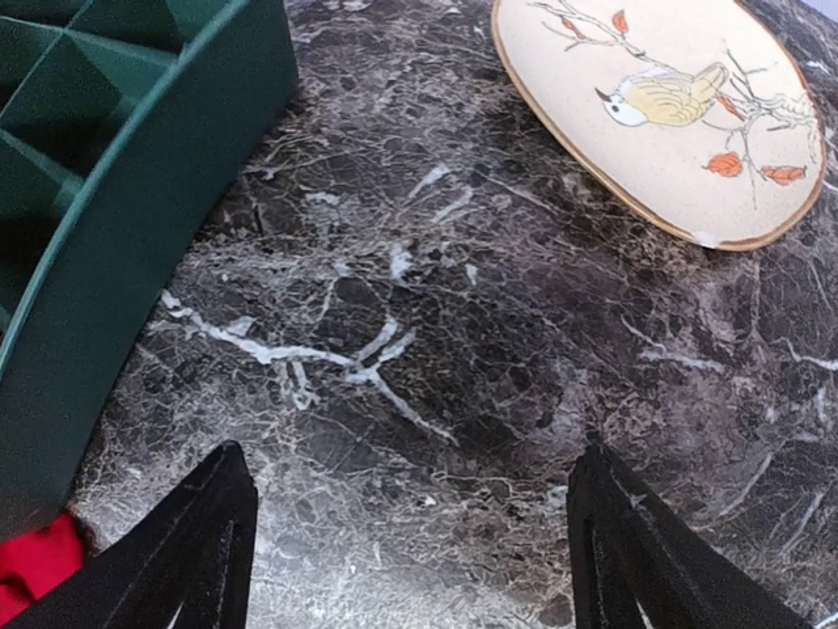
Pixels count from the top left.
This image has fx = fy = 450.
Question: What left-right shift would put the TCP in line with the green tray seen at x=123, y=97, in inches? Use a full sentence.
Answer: To line the gripper up with the green tray seen at x=123, y=97, it needs to move 6.8 inches left.

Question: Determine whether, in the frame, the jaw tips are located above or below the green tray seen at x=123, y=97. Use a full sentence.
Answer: In the frame, the jaw tips are below the green tray seen at x=123, y=97.

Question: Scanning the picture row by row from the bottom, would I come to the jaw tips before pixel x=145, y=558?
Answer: No.

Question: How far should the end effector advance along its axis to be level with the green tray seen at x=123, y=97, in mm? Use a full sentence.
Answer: The axial distance from the jaws to the green tray seen at x=123, y=97 is 195 millimetres.

